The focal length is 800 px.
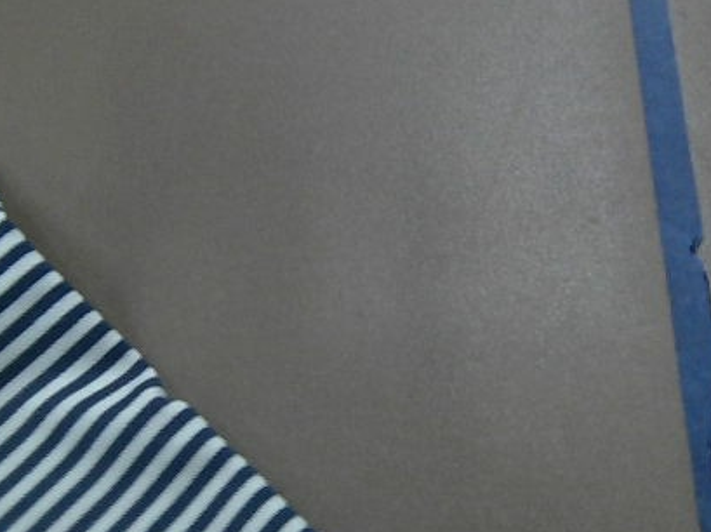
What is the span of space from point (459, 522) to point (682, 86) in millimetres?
123

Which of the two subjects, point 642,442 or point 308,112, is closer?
point 642,442

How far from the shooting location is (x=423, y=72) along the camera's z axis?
8.38 inches

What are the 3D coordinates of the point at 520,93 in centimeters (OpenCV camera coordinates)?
(4.3, -4.5, 20.7)

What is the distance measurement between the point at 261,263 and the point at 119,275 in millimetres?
34

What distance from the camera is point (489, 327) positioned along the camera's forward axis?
18.2cm

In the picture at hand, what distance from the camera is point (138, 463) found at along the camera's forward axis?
175 mm

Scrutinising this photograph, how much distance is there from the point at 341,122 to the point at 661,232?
84 millimetres

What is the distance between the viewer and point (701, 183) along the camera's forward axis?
0.19m

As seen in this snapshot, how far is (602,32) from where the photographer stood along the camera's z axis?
213 mm

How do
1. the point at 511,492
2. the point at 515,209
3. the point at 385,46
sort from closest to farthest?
the point at 511,492 → the point at 515,209 → the point at 385,46

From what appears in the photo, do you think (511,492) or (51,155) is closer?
(511,492)

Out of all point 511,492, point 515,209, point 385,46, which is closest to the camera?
point 511,492

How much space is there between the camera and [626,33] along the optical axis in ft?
0.69

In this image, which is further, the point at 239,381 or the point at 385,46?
the point at 385,46

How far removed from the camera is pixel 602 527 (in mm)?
162

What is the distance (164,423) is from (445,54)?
0.386 feet

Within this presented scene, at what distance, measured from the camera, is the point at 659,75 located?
0.20 metres

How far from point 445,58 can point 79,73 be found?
9.9 centimetres

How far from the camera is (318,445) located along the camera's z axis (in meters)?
0.17

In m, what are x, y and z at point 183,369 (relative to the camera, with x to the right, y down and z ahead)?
(-0.039, 0.024, 0.185)

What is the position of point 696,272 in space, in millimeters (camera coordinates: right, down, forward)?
(79, 1, 183)

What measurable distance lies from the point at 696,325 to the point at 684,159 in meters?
0.04
